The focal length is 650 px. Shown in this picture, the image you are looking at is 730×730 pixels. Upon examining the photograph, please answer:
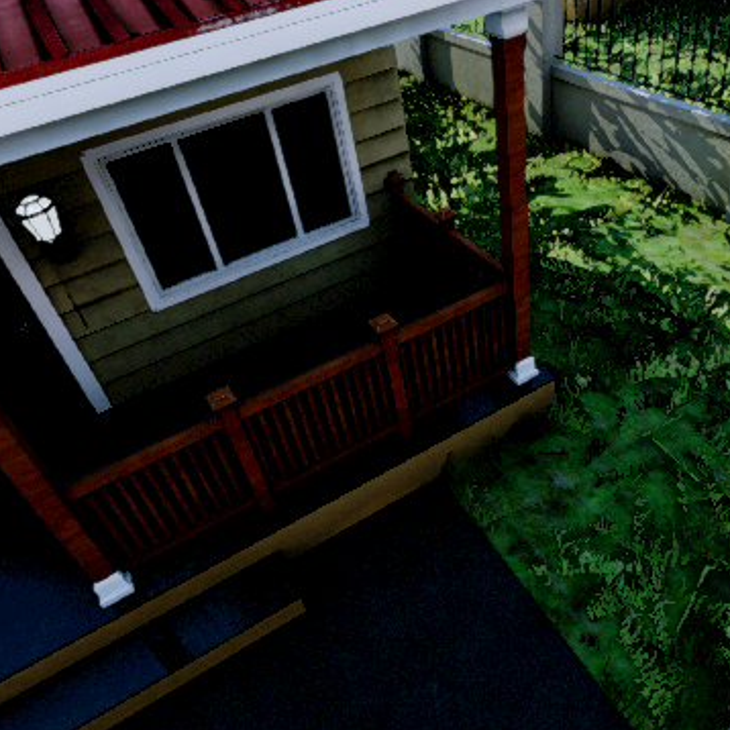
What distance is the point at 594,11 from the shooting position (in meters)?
12.5

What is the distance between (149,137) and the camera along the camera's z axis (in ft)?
15.2

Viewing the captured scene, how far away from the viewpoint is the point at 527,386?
16.5ft

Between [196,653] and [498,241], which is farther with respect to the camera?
[498,241]

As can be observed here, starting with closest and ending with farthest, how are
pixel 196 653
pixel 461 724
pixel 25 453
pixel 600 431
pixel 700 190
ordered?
pixel 25 453, pixel 461 724, pixel 196 653, pixel 600 431, pixel 700 190

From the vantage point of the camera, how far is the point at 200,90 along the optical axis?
2735 mm

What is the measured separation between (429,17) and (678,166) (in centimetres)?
533

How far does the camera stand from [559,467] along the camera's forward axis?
4.91 metres

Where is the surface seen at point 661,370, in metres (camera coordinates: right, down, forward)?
(2.51, 0.03, 5.37)

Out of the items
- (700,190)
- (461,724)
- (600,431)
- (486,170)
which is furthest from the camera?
(486,170)

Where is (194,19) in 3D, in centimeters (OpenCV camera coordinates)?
(-69, -142, 260)

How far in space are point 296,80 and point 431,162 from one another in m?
4.33

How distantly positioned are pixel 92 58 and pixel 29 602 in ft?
11.6

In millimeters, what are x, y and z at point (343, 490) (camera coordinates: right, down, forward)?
(-130, 847, 4637)

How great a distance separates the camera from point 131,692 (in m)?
4.12

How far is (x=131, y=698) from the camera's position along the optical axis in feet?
13.5

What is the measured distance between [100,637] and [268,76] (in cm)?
351

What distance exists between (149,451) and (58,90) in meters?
2.11

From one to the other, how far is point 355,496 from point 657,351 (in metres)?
2.86

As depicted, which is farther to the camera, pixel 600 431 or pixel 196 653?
pixel 600 431

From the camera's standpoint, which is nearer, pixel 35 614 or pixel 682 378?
pixel 35 614

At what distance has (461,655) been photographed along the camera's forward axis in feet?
13.4

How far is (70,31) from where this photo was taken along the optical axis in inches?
102
